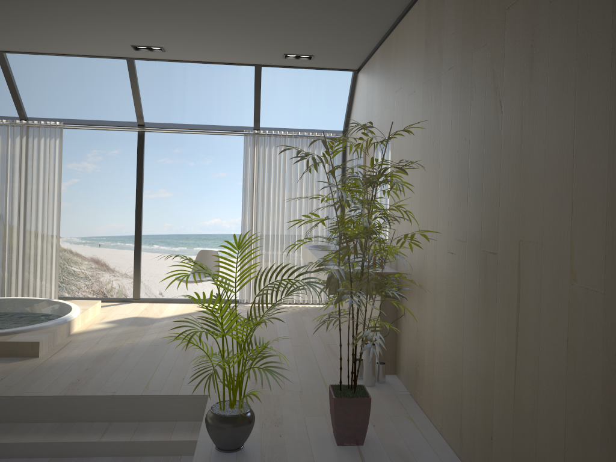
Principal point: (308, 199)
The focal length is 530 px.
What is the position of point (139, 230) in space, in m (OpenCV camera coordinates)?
(-2.02, 0.37, 6.37)

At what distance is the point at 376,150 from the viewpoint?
16.1 feet

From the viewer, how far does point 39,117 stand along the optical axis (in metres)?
14.7

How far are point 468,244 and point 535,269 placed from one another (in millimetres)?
664

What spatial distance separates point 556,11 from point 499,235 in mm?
947

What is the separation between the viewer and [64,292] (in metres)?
15.2

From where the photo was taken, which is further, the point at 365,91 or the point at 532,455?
the point at 365,91

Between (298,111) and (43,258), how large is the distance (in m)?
11.4

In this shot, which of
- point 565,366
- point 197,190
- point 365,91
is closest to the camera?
point 565,366

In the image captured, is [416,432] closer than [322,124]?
Yes

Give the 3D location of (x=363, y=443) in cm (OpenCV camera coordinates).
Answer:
(30, 131, 285)

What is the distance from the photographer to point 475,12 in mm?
2709

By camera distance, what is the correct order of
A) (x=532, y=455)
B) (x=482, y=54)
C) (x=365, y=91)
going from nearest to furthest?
(x=532, y=455)
(x=482, y=54)
(x=365, y=91)

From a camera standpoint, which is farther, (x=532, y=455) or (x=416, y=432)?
(x=416, y=432)

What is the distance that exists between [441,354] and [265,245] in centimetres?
363

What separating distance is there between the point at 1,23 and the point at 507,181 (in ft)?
14.7

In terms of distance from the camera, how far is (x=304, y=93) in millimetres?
16660

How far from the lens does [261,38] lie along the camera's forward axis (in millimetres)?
4869

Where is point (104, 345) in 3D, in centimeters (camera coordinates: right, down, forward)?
(-173, 125, 455)

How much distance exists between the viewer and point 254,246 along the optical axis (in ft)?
21.1

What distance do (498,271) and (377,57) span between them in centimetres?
310

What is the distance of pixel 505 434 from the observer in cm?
226

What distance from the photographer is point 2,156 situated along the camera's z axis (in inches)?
240
